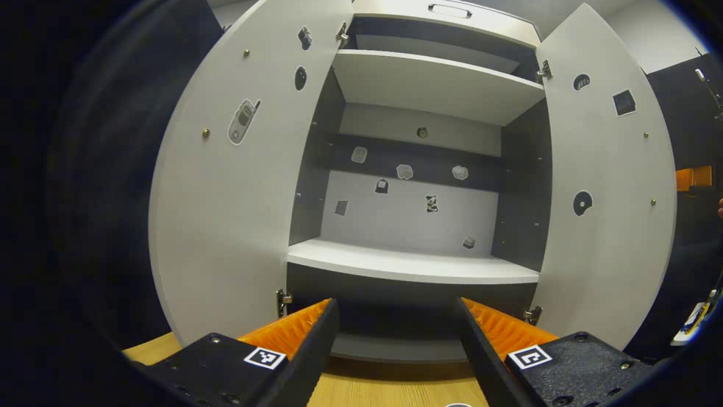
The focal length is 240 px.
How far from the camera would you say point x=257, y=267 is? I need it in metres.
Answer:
0.273 m
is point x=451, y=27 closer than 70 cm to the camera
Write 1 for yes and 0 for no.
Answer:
1
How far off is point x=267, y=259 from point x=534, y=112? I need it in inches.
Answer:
25.3 in
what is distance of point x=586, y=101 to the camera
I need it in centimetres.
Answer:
21.7 cm
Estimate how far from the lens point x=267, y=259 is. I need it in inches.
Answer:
11.9 in
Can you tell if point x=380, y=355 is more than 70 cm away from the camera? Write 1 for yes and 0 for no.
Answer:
0
